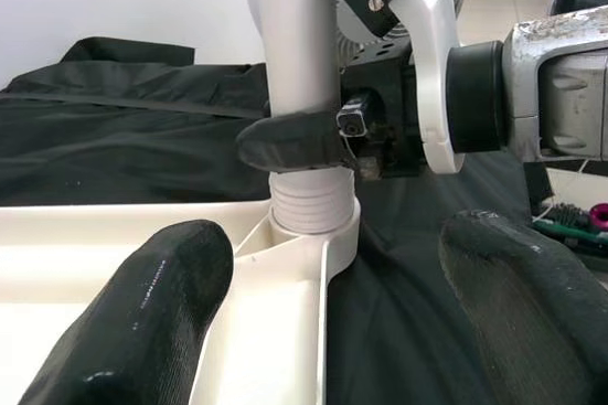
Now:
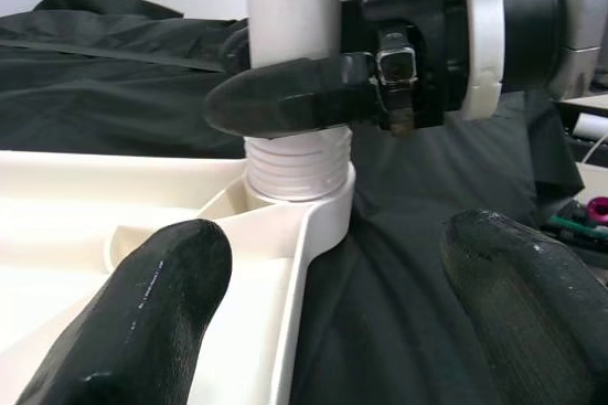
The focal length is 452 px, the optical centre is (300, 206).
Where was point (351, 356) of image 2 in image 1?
[381, 376]
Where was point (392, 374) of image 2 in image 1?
[417, 389]
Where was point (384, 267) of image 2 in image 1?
[403, 295]
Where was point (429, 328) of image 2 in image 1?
[446, 348]
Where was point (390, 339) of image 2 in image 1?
[412, 359]
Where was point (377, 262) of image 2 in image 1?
[397, 290]
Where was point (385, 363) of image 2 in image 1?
[410, 380]
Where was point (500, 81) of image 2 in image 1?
moved
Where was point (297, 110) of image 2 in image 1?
moved
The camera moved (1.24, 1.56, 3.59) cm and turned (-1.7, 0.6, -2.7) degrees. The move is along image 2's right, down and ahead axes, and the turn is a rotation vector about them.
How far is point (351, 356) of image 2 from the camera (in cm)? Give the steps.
In image 1: (381, 376)
Lens distortion: small
Corrected for the turn = (381, 376) rotated by (1.7, -0.6, 2.7) degrees = (368, 364)
Disparity in x = 368 - 351 = 17 px
Pixels from centre = 368 - 300 = 68 px
Depth = (focal length * move right - pixels from centre * move ahead) / disparity = (452 * 1.24 - 68 * 3.59) / 17 = (560.48 - 244.12) / 17 = 316.36 / 17 = 18.6 cm
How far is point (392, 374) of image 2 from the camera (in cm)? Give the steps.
In image 1: (417, 389)
Lens distortion: small
Corrected for the turn = (417, 389) rotated by (1.7, -0.6, 2.7) degrees = (402, 378)
Disparity in x = 402 - 392 = 10 px
Pixels from centre = 402 - 300 = 102 px
Depth = (focal length * move right - pixels from centre * move ahead) / disparity = (452 * 1.24 - 102 * 3.59) / 10 = (560.48 - 366.18) / 10 = 194.3 / 10 = 19.4 cm
